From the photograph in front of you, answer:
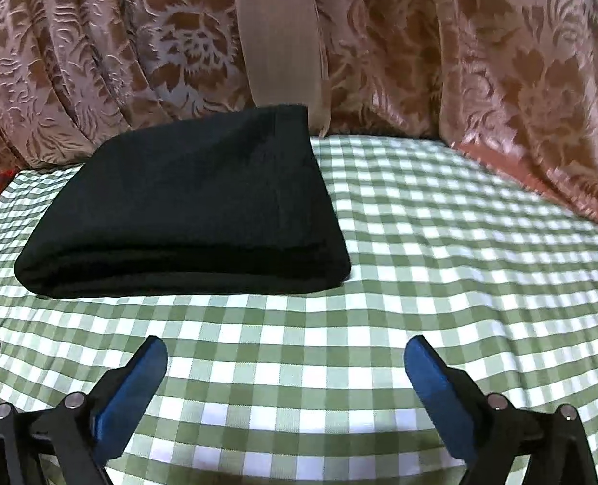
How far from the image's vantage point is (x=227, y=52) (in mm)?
322

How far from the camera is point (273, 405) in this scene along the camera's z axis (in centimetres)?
15.2

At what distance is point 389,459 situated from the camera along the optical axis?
12.5cm

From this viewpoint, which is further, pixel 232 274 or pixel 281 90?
pixel 281 90

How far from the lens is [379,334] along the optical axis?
0.19 m

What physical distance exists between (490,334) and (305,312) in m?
0.14

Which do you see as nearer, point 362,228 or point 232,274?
point 232,274

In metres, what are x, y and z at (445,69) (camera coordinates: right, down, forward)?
(0.194, -0.230, 0.305)

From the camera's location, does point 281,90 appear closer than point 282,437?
No

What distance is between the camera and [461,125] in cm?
35.5

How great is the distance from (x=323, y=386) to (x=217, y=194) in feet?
0.50

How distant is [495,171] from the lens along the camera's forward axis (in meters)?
0.34

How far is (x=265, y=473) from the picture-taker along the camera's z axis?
121 millimetres

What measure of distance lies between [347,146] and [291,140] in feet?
0.46

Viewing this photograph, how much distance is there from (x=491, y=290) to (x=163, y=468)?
27.3 cm

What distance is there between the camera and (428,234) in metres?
0.27

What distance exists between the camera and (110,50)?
0.28m

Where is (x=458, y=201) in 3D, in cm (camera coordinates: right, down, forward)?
(18.2, -4.8, 30.2)

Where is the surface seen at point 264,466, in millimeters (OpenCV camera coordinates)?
(-17, 120, 124)

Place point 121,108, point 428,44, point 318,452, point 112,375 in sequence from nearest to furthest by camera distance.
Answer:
point 112,375 < point 318,452 < point 428,44 < point 121,108

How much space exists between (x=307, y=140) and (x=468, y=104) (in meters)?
0.25

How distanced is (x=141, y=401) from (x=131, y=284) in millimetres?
151

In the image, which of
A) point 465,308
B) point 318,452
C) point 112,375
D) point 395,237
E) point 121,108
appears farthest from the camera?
point 121,108
